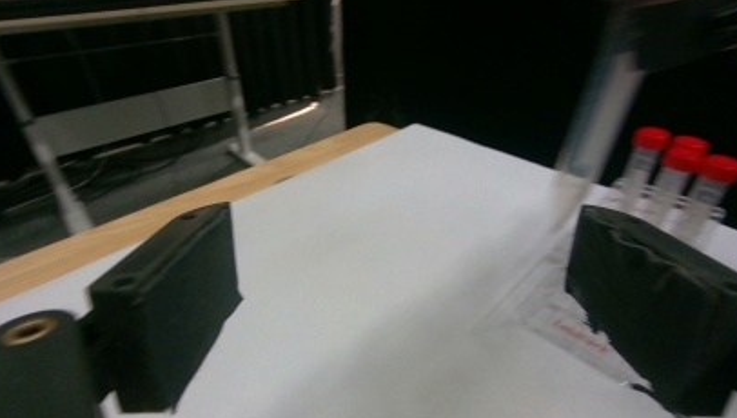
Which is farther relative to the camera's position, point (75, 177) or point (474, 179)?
point (75, 177)

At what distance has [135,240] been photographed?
0.435m

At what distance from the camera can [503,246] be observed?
0.399 m

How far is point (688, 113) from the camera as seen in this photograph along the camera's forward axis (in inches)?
27.62

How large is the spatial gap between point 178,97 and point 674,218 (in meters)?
1.774

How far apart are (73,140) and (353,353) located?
1.637 m

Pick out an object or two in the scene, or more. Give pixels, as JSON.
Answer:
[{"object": "held tube", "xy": [598, 108]}]

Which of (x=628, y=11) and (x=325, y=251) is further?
(x=325, y=251)

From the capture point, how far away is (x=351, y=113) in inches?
63.51

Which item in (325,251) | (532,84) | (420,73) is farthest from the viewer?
(420,73)

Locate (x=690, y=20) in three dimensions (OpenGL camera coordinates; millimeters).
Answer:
(108, 63, -132)

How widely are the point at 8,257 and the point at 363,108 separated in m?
1.366

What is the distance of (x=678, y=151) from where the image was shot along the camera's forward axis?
0.284 m

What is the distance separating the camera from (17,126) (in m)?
1.682

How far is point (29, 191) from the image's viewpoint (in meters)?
1.692

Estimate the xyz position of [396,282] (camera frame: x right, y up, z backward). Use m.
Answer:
(0.025, -0.066, -0.356)

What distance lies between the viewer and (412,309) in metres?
0.329

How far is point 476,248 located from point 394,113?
1.153m
